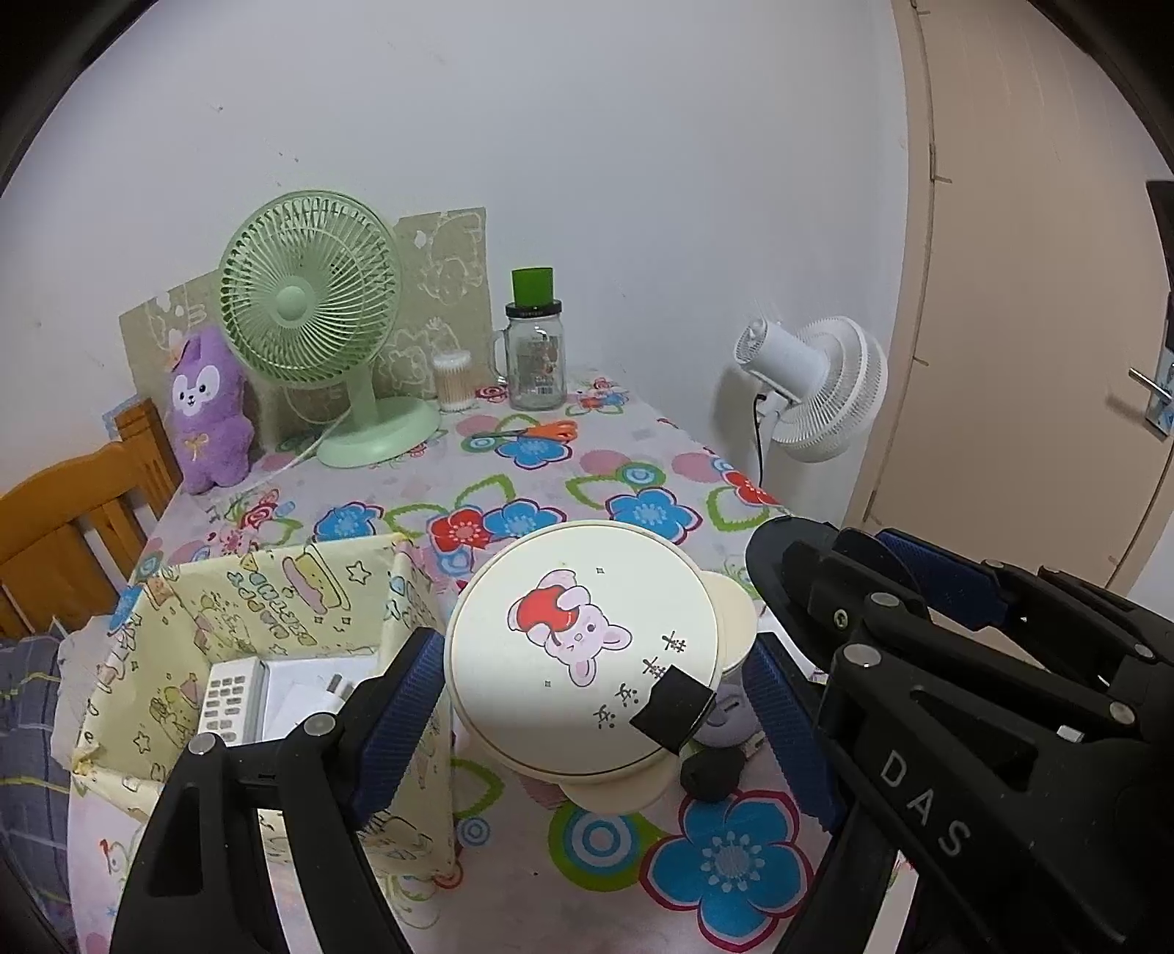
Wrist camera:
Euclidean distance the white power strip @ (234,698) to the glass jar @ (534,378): 48.0 centimetres.
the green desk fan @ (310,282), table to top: 30.2 centimetres.
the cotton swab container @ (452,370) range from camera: 56.8 centimetres.
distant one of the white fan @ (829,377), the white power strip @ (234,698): The white fan.
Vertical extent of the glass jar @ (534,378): 13.3 centimetres.
